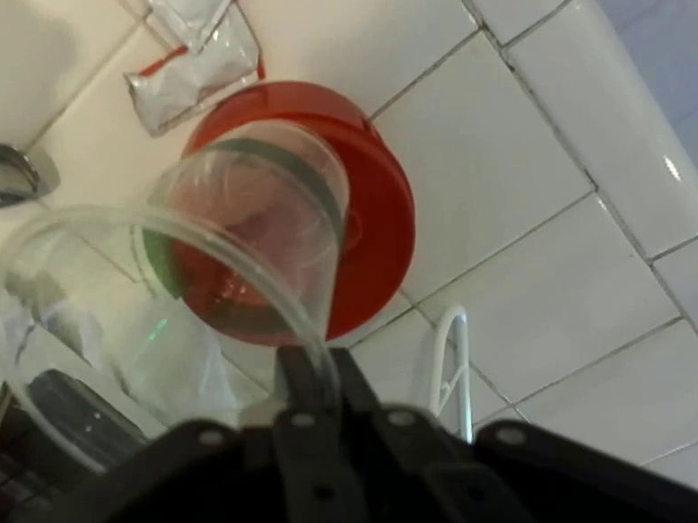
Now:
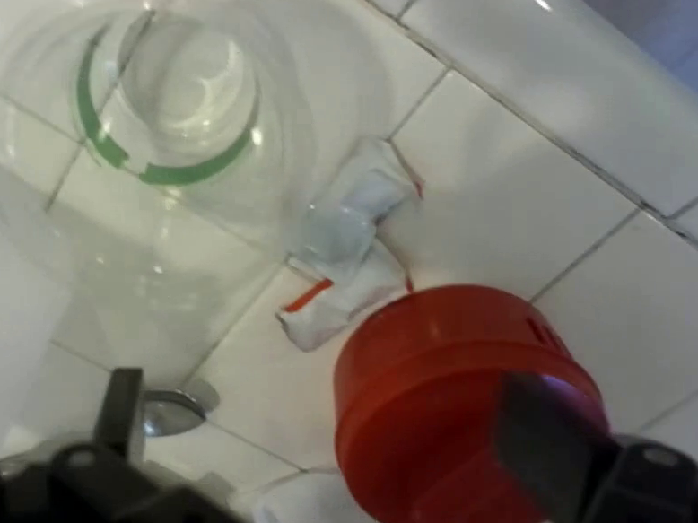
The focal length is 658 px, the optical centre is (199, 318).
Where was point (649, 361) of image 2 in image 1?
[464, 205]
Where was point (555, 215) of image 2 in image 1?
[405, 20]
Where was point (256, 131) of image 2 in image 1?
out of view
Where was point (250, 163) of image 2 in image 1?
out of view
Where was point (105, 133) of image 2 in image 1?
out of view
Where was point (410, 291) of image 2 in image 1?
[262, 77]
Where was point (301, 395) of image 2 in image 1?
[142, 186]
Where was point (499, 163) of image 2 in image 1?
out of view
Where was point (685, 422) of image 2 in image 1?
[486, 279]
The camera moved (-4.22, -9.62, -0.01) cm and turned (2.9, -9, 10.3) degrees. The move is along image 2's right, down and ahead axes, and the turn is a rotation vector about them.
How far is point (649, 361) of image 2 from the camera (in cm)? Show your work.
Same point in image 1: (464, 205)
Lens distortion: small
With the camera's turn undone = (464, 205) rotated by (-2.9, 9, -10.3) degrees = (565, 173)
Disparity in y = 173 - 361 = -188 px
Pixels from centre = 173 - 318 = -145 px
Depth = (focal length × move down - pixels from centre × move ahead) / disparity = (658 × (-9.62) - (-145) × (-0.01)) / (-188) = (-6329.96 - 1.45) / (-188) = -6331.41 / (-188) = 33.7 cm
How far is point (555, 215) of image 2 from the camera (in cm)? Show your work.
Same point in image 1: (405, 20)
Lens distortion: small
With the camera's turn undone = (405, 20) rotated by (-2.9, 9, -10.3) degrees = (461, 1)
Disparity in y = 1 - 215 = -214 px
Pixels from centre = 1 - 318 = -317 px
Depth = (focal length × move down - pixels from centre × move ahead) / disparity = (658 × (-9.62) - (-317) × (-0.01)) / (-214) = (-6329.96 - 3.17) / (-214) = -6333.13 / (-214) = 29.6 cm
